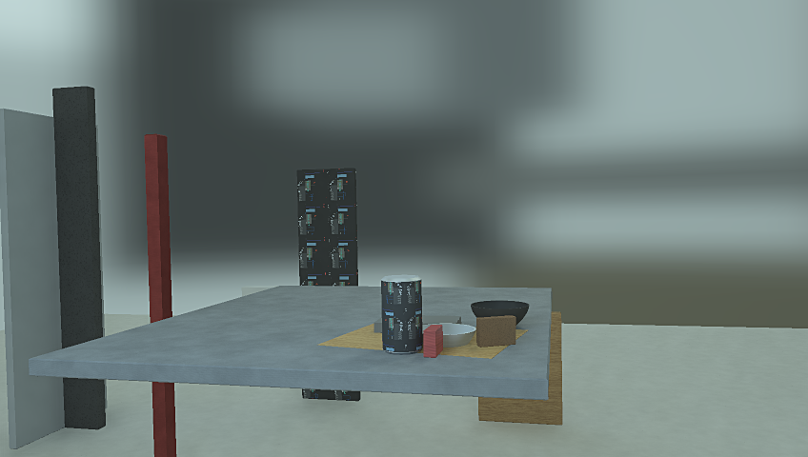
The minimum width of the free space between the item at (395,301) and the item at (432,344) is 0.5 in.
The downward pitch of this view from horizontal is 2 deg.
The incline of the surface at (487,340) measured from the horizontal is 90 deg.
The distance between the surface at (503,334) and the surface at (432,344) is 5.8 in.
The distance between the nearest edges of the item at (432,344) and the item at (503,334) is 2.6 in.
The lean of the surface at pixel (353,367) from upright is 88 deg.
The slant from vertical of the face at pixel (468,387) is 0 deg.
